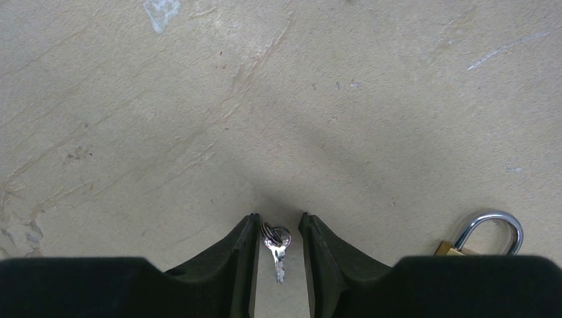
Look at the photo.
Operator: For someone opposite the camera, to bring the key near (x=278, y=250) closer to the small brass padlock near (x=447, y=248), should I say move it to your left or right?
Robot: left
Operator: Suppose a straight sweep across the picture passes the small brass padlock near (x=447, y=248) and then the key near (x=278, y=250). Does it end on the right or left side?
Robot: left
